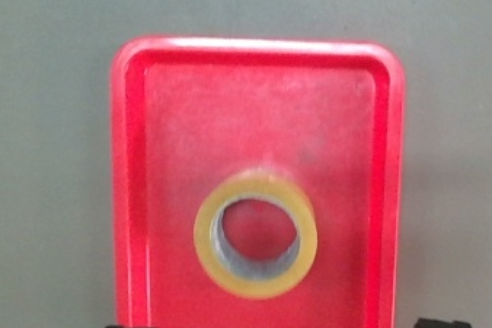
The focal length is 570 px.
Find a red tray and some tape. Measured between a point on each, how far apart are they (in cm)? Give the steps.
Red tray: pixel (208, 110), depth ≈ 53.7 cm
Tape: pixel (256, 279), depth ≈ 51.6 cm
Offset in the image plane ≈ 16.4 cm
Depth offset = 53.7 - 51.6 = 2.1 cm
Straight-line distance = √(offset in the image plane² + depth offset²) = √(16.4² + 2.1²) = 16.5 cm
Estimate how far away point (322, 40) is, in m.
0.53
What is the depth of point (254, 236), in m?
0.56
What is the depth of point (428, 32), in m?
0.53
